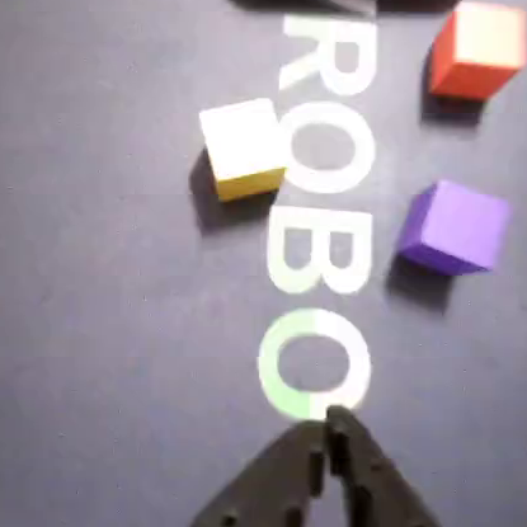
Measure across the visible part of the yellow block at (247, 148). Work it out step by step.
Physical span ≈ 2.6 cm
Opposite edges: (208, 157), (280, 142)
Span in pixels = √((280 − 208)² + (157 − 142)²) = 74 px
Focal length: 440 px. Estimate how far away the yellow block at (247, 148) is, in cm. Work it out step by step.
Distance from the camera = focal length × physical span ÷ span in pixels = 440 × 2.6 ÷ 74 = 15.5 cm
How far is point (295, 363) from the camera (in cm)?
16.9
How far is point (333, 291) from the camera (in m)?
0.17
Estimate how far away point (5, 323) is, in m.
0.16
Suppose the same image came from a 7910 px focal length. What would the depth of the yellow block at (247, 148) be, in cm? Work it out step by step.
Distance from the camera = focal length × physical span ÷ span in pixels = 7910 × 2.6 ÷ 74 = 277.9 cm
